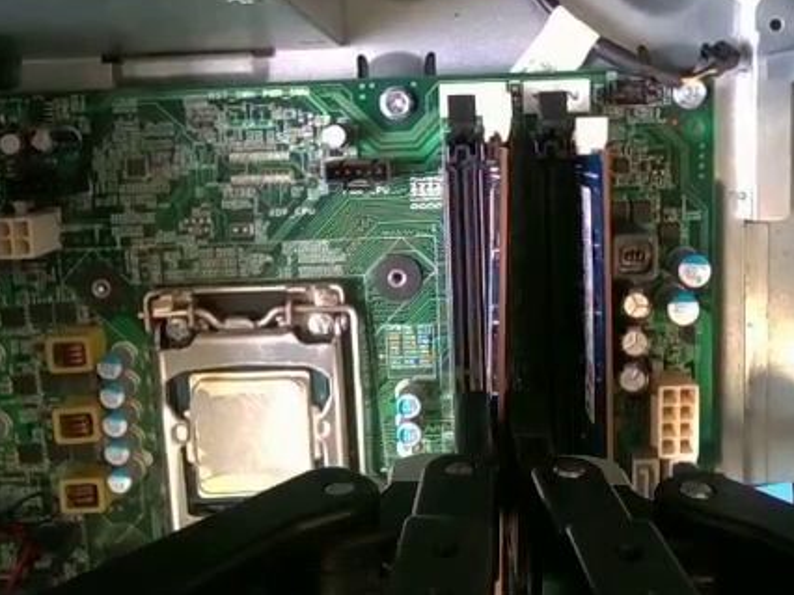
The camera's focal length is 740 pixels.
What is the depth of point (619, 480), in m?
0.12
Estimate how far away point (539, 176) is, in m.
0.16
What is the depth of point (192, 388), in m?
0.18
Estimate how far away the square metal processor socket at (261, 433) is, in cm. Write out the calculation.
Real span ≈ 3.0 cm
Opposite edges: (192, 436), (313, 432)
Span in pixels = √((313 − 192)² + (436 − 432)²) = 121 px
Depth = focal length × real span ÷ span in pixels = 740 × 3.0 ÷ 121 = 18.3 cm
